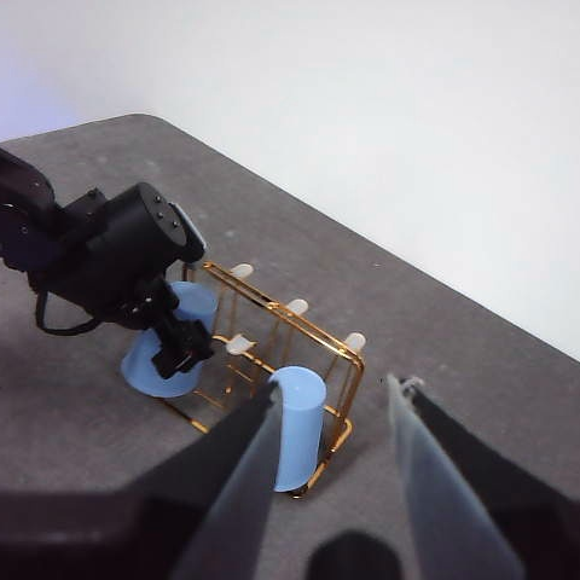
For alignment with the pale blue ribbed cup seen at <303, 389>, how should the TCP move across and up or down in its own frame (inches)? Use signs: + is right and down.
[-1.6, 8.0]

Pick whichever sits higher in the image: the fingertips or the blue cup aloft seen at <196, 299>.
the blue cup aloft seen at <196, 299>

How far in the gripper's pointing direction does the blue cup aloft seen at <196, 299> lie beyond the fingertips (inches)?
15.4

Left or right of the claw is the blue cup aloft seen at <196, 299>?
left

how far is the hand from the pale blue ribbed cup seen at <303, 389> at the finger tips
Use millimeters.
389

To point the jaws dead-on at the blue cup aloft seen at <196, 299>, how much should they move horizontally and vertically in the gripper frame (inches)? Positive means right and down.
[-5.9, 5.4]

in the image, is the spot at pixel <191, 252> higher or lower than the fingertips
higher

